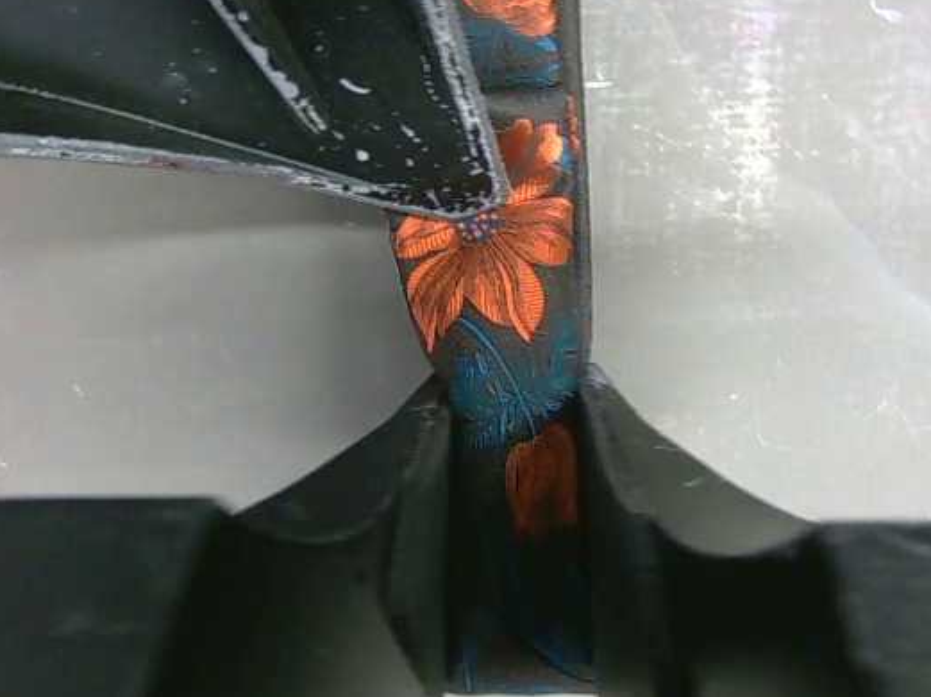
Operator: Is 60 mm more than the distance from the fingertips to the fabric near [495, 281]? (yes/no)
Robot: yes
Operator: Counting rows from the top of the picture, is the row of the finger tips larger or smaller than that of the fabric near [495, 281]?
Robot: larger
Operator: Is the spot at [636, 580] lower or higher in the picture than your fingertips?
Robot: lower
